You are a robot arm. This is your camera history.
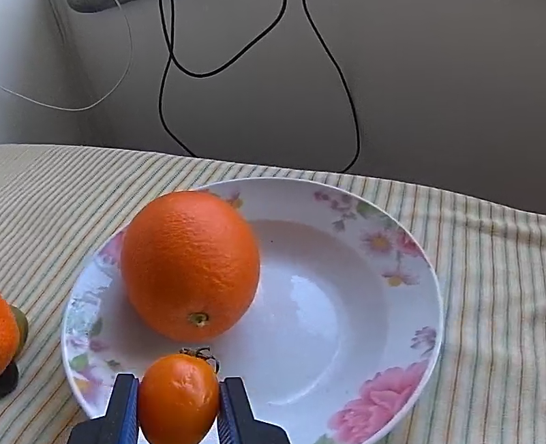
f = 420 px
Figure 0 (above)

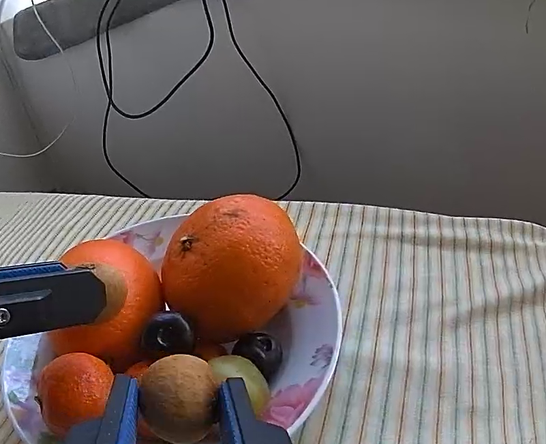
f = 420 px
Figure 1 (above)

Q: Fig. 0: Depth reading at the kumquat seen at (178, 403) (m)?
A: I'd say 0.100 m.
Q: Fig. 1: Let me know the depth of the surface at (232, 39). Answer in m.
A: 0.453 m.
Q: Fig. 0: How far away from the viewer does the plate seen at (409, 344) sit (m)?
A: 0.166 m.
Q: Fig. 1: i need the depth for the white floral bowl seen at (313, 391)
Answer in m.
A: It's about 0.159 m away.
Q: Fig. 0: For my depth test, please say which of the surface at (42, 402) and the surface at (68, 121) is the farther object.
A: My answer is the surface at (68, 121).
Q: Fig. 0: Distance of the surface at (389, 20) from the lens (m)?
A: Estimated at 0.409 m.
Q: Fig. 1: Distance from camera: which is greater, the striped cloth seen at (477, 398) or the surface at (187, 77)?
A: Probably the surface at (187, 77).
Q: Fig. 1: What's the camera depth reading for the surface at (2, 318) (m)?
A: The camera is 0.096 m from the surface at (2, 318).
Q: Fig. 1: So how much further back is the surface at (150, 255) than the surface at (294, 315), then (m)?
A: Roughly 0.049 m.
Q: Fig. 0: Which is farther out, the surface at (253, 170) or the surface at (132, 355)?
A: It would be the surface at (253, 170).
